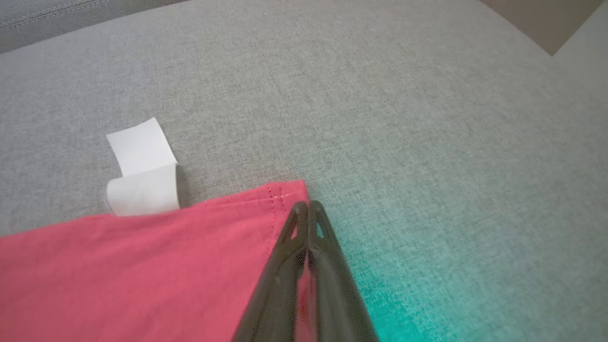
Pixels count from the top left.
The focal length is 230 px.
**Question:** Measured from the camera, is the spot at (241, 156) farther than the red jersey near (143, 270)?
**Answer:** Yes.

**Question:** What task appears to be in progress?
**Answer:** Handling a piece of cloth

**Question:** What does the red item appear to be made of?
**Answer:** It appears to be made of fabric.

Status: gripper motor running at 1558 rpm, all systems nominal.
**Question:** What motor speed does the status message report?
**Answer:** 1558 rpm

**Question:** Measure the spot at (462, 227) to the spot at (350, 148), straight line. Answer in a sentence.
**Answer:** Measured point to point, the spot at (462, 227) and the spot at (350, 148) are 64 mm apart.

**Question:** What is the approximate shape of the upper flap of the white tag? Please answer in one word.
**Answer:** Rectangular

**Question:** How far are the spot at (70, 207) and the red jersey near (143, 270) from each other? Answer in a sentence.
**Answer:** The straight-line distance between the spot at (70, 207) and the red jersey near (143, 270) is 51 mm.

